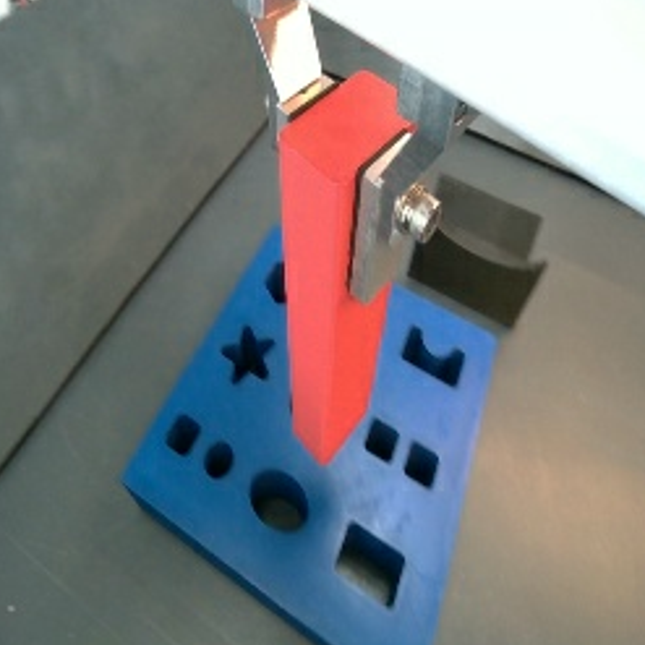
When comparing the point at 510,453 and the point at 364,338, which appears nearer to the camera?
the point at 364,338

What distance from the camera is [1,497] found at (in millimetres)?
329

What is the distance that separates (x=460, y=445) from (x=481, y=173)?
1.100 feet

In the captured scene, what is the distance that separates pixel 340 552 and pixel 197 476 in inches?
4.78

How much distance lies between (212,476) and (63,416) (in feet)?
0.50

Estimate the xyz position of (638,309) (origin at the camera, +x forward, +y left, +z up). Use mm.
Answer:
(453, -345, 11)

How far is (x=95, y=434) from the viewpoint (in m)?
0.36

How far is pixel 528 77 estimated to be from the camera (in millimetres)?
71

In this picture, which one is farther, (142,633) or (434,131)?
(142,633)

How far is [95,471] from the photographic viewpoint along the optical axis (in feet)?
1.13

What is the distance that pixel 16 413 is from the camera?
341 mm

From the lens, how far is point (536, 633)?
1.004 ft

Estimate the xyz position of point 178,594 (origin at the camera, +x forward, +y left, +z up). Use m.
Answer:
(0.305, 0.109, -0.155)

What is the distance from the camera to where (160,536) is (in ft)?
1.06

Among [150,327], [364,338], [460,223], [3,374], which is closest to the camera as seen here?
[364,338]

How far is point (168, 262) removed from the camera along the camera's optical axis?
1.488ft

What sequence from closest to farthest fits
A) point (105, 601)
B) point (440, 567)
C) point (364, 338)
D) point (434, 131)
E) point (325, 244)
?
point (434, 131) → point (325, 244) → point (364, 338) → point (440, 567) → point (105, 601)

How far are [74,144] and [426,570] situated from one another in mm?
420

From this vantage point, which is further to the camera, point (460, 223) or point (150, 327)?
point (460, 223)

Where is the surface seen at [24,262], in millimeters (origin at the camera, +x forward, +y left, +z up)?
(353, 265, 40)

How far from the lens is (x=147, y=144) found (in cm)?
44.6

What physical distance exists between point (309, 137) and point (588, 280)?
0.46 metres

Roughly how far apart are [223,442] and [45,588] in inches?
6.24
